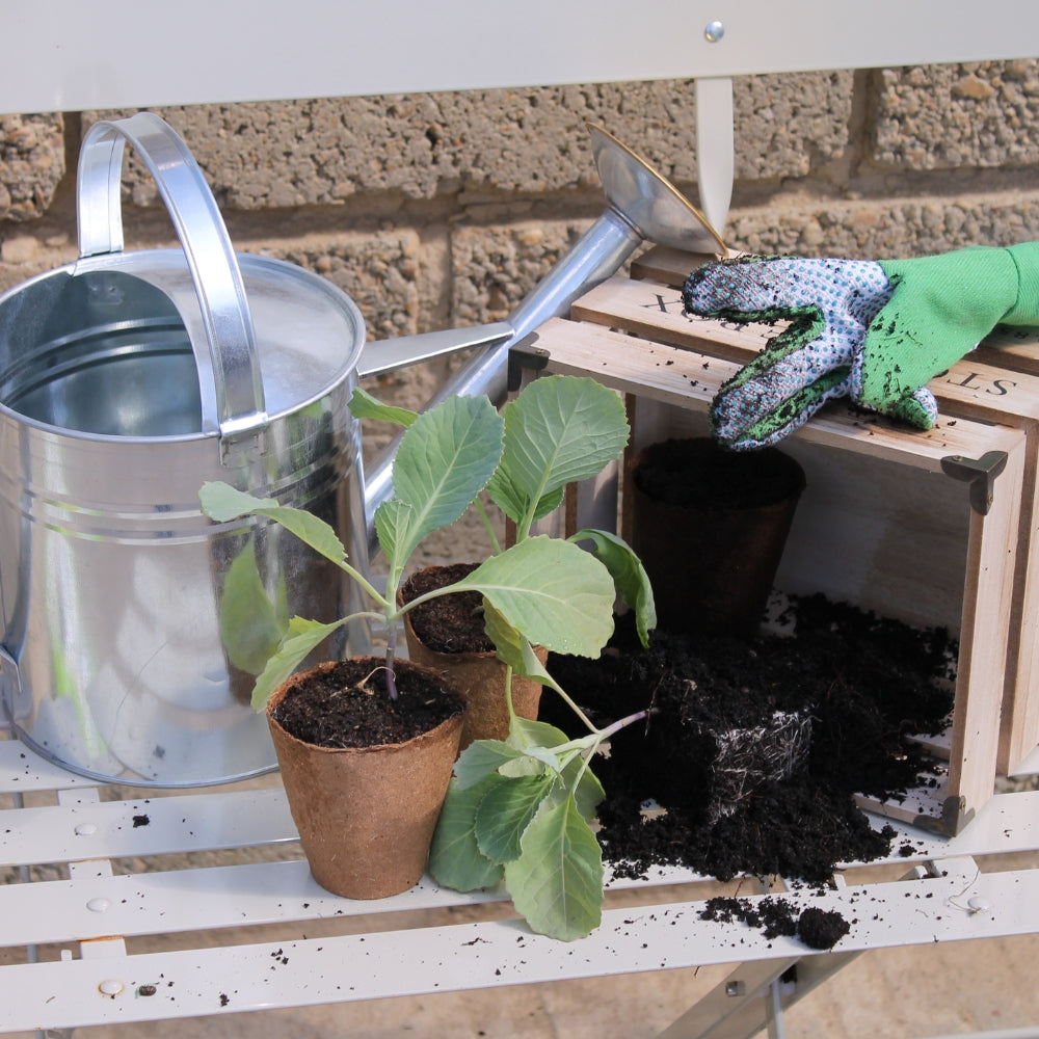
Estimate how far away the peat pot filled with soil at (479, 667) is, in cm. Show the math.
Edges: (421, 569), (507, 736)
Real span ≈ 8.9 cm
Span in the image = sqrt((507 - 421)^2 + (736 - 569)^2) = 188 px
Focal length ≈ 3040 px
Distance from the camera = focal length * real span / span in the image = 3040 * 8.9 / 188 = 143.9 cm
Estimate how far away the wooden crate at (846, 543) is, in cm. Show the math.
Edges: (514, 346), (1038, 771)
Real span ≈ 34.2 cm
Span in the image = sqrt((1038 - 514)^2 + (771 - 346)^2) = 675 px
Distance from the camera = focal length * real span / span in the image = 3040 * 34.2 / 675 = 154.0 cm
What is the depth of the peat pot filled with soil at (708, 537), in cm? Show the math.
Edges: (713, 438), (713, 636)
Real span ≈ 10.4 cm
Span in the image = 636 - 438 = 198 px
Distance from the camera = focal length * real span / span in the image = 3040 * 10.4 / 198 = 159.7 cm
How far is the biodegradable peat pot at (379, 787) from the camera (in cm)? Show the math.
Edges: (365, 656), (364, 899)
Real span ≈ 11.2 cm
Span in the image = sqrt((365 - 364)^2 + (899 - 656)^2) = 243 px
Distance from the camera = focal length * real span / span in the image = 3040 * 11.2 / 243 = 140.1 cm
